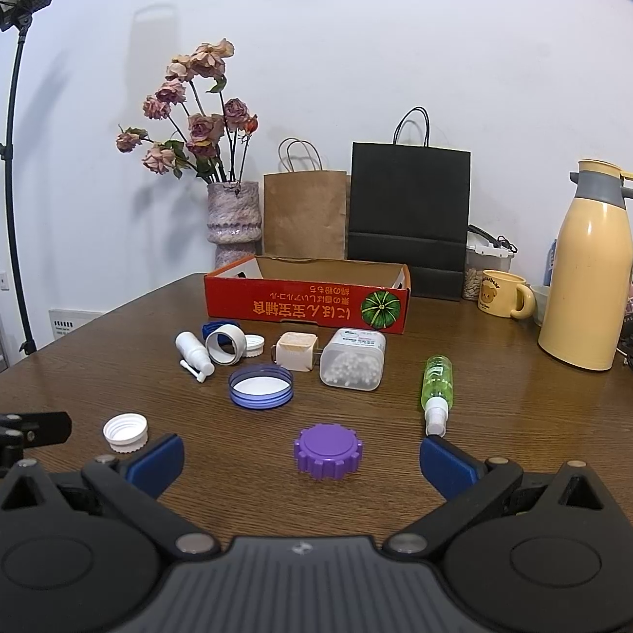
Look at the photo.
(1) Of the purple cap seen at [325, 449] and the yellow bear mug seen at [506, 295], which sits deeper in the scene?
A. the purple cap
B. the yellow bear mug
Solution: B. the yellow bear mug
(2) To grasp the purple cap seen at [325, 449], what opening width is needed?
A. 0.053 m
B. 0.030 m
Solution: A. 0.053 m
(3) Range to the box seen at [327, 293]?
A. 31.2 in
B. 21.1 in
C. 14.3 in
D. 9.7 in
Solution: B. 21.1 in
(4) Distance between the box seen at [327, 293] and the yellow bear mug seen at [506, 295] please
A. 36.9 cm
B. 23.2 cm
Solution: A. 36.9 cm
